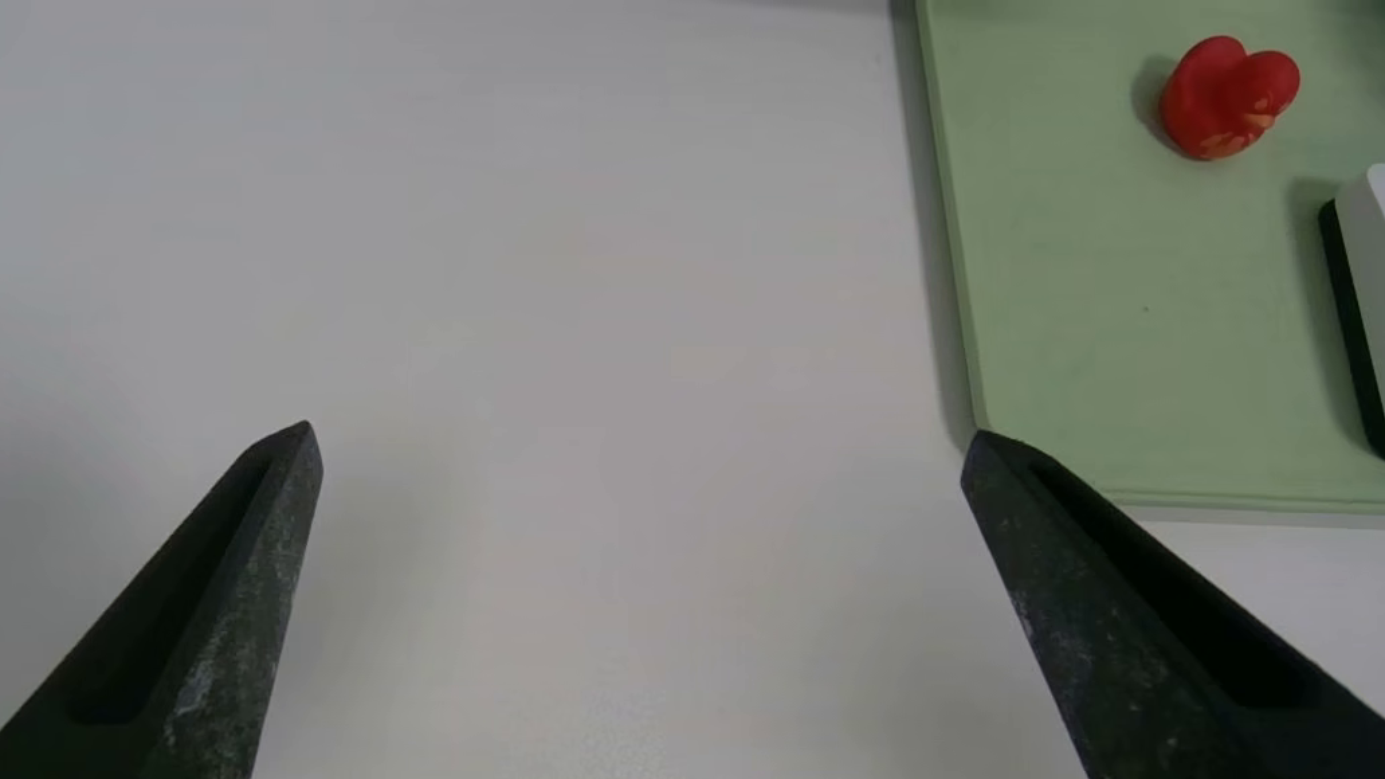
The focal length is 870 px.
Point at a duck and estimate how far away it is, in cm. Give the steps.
Location: (1228, 97)
Edges: (1183, 59), (1265, 131)
Span in the image = √((1265 − 1183)² + (131 − 59)²) = 109 px
True span ≈ 4.5 cm
Depth = focal length × true span / span in the image = 870 × 4.5 / 109 = 35.9 cm
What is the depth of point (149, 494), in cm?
27.4
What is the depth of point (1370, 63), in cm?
41.0
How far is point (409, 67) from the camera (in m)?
0.34
